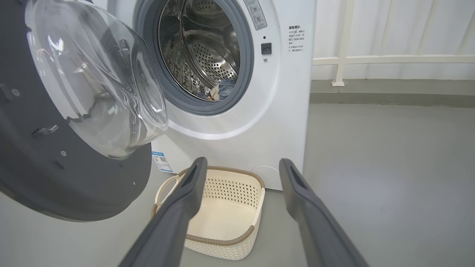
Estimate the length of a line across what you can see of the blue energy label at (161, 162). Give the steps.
Physical span ≈ 10.5 cm
Edge pixels: (155, 151), (166, 172)
Span in pixels = √((166 - 155)² + (172 - 151)²) = 24 px
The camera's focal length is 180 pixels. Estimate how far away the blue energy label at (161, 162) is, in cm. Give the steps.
Distance from the camera = focal length × physical span / span in pixels = 180 × 10.5 / 24 = 78.8 cm
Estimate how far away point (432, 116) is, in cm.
90.6
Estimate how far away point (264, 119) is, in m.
0.481
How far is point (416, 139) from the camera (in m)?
0.784
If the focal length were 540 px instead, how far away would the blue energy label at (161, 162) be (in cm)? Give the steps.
Distance from the camera = focal length × physical span / span in pixels = 540 × 10.5 / 24 = 236.2 cm
